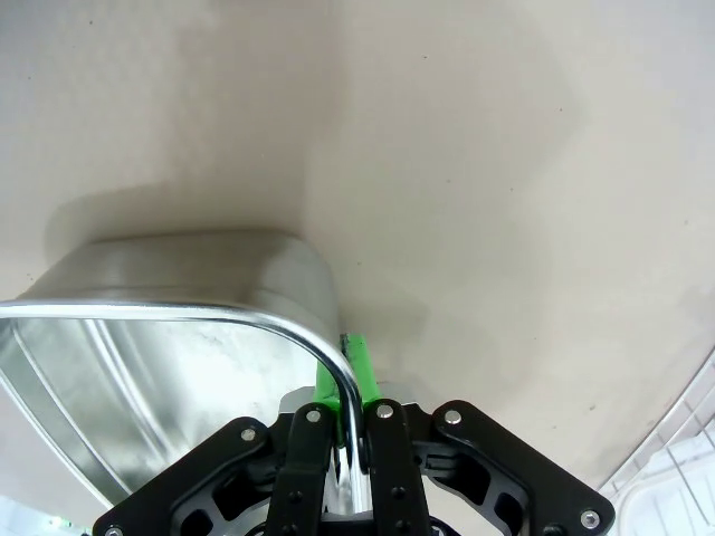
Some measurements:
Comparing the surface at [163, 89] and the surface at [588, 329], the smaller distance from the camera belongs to the surface at [163, 89].
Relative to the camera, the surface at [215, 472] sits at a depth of 8.4 centimeters.
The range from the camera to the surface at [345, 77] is 10.7 centimeters.
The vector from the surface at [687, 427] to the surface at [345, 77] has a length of 34.3 centimeters.
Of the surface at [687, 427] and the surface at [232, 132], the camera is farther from the surface at [687, 427].
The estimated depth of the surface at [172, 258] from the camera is 11.8 centimeters.
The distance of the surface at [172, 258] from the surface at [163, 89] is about 5.3 centimeters.
